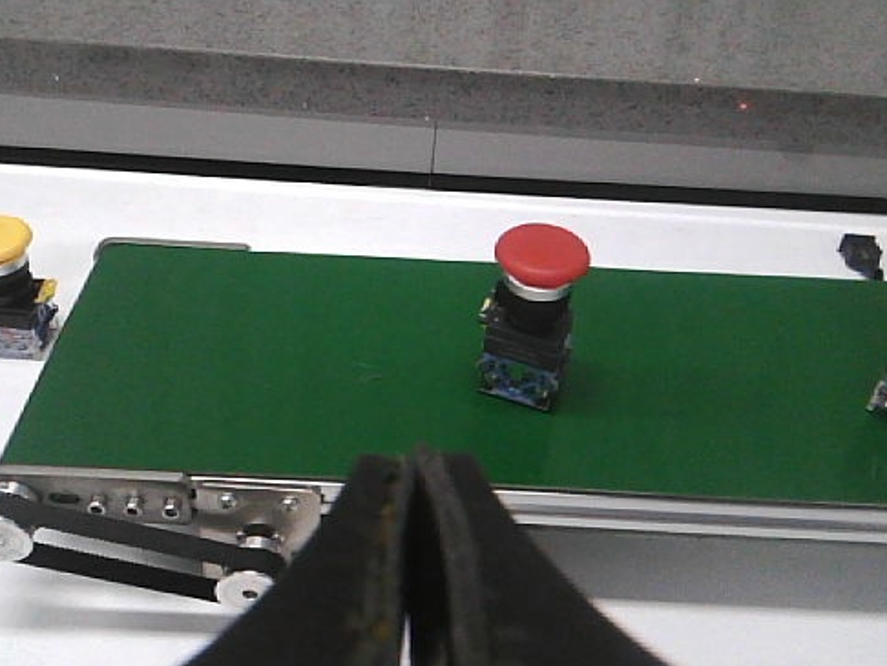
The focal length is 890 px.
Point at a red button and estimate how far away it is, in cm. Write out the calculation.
Location: (542, 256)
Opposite edges: (495, 250), (589, 262)
Size in pixels = √((589 - 495)² + (262 - 250)²) = 95 px
Actual size ≈ 3.8 cm
Distance from the camera = focal length · actual size / size in pixels = 890 · 3.8 / 95 = 35.6 cm
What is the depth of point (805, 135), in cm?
61.1
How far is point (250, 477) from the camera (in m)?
0.357
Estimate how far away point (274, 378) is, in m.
0.399
